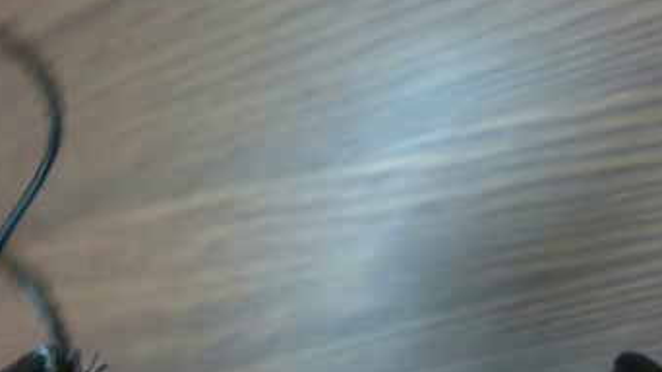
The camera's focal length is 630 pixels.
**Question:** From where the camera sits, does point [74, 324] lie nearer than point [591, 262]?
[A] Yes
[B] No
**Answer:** B

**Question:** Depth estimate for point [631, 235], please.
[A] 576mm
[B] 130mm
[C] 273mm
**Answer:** C

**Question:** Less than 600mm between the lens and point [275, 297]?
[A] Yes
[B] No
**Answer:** A

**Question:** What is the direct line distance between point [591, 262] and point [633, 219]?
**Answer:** 26mm.

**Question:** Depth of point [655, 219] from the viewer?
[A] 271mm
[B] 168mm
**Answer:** A

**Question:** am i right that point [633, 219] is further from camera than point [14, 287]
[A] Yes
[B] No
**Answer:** B

